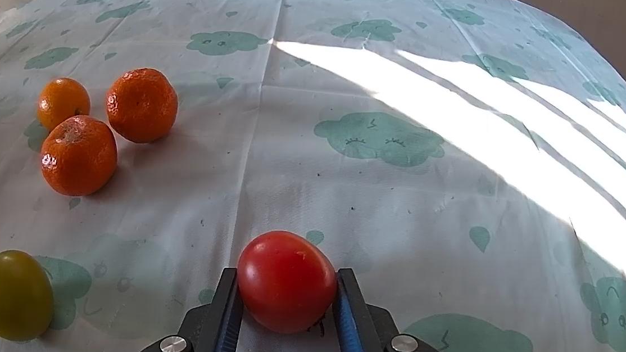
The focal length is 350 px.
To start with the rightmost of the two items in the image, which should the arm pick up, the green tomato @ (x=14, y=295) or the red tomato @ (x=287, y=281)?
The red tomato
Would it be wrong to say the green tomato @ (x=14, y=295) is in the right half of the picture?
Yes
